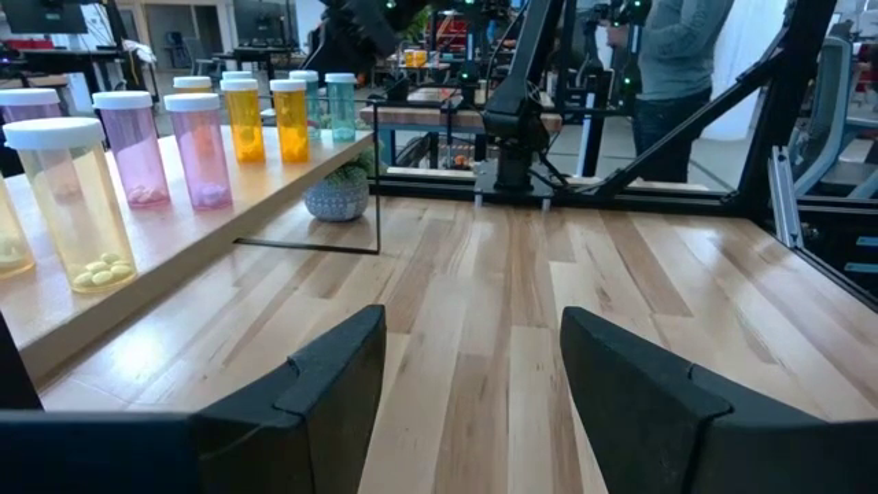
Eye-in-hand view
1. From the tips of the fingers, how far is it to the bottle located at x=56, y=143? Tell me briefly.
164 mm from the fingertips.
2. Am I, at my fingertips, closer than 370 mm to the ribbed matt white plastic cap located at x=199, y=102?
Yes
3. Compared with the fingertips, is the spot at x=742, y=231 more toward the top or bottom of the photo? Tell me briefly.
The spot at x=742, y=231 is nearer the top of the photo than the fingertips.
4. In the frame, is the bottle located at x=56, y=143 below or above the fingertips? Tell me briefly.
In the frame, the bottle located at x=56, y=143 is above the fingertips.
